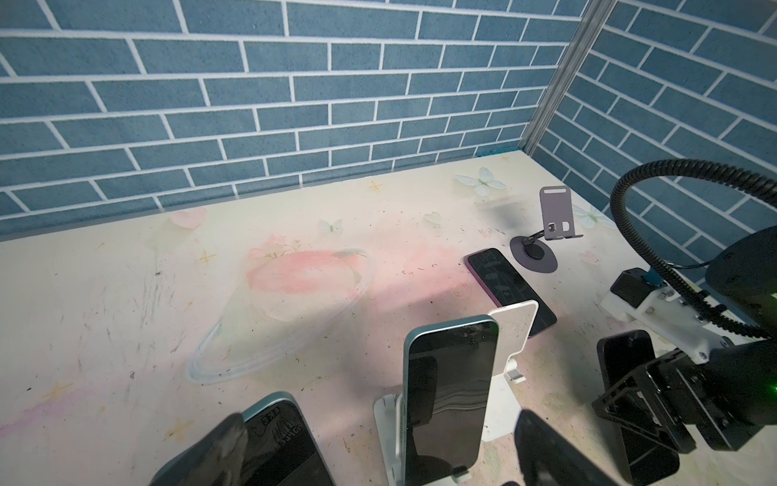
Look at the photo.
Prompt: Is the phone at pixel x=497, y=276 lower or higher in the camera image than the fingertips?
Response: higher

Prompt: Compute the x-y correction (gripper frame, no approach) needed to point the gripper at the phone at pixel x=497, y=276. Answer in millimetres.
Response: 201 mm to the right, 126 mm down

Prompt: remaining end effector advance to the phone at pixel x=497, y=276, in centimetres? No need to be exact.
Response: approximately 33 cm

